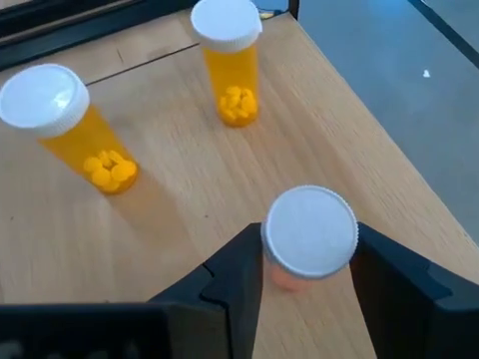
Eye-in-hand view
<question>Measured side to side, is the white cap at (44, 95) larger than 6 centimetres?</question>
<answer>nope</answer>
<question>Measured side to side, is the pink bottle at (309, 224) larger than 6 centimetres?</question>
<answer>nope</answer>
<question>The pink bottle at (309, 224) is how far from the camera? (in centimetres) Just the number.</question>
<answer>8.9</answer>
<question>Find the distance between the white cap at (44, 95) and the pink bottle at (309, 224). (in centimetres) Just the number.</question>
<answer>9.6</answer>
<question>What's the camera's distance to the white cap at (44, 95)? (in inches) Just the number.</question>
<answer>4.1</answer>
